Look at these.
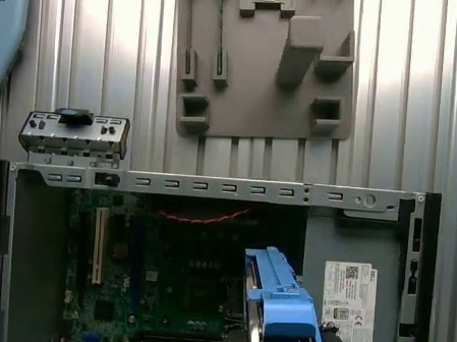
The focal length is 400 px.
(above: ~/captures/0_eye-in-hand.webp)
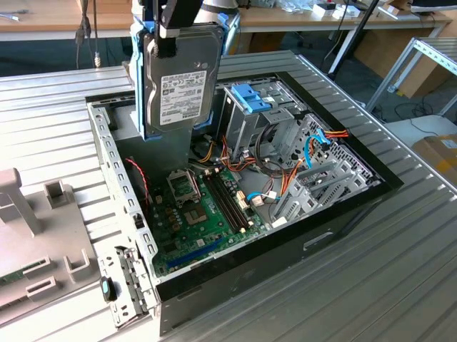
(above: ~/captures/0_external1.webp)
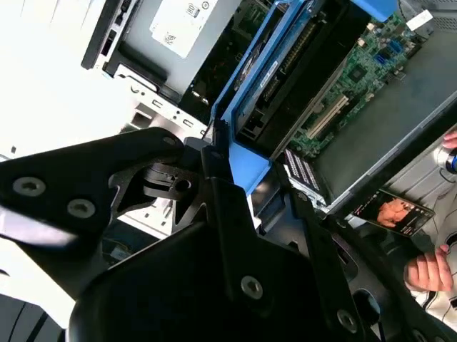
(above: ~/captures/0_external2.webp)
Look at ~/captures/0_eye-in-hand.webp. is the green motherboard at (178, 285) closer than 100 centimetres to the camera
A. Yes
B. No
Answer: A
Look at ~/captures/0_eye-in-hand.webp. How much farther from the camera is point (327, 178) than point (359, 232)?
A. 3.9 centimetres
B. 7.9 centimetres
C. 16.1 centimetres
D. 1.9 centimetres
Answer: C
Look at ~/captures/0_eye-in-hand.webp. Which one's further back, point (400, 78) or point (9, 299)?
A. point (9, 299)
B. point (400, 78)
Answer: B
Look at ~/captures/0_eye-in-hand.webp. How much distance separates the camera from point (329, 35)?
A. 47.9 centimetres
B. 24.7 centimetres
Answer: A
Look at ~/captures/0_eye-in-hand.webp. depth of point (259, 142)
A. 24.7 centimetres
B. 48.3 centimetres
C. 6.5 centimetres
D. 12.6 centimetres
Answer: B
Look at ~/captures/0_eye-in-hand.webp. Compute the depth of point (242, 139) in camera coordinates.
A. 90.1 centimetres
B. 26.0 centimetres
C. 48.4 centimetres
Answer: C
